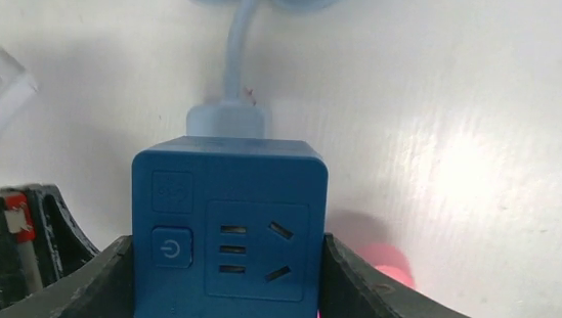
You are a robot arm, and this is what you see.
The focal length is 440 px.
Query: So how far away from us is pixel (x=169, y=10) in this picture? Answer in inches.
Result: 10.2 in
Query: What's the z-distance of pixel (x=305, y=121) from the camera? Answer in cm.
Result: 25.7 cm
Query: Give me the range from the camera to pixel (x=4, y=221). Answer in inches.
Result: 6.4 in
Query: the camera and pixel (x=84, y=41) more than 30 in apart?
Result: Nope
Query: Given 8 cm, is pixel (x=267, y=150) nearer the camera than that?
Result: Nope
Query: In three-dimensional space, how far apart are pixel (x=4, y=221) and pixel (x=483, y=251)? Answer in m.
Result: 0.239 m
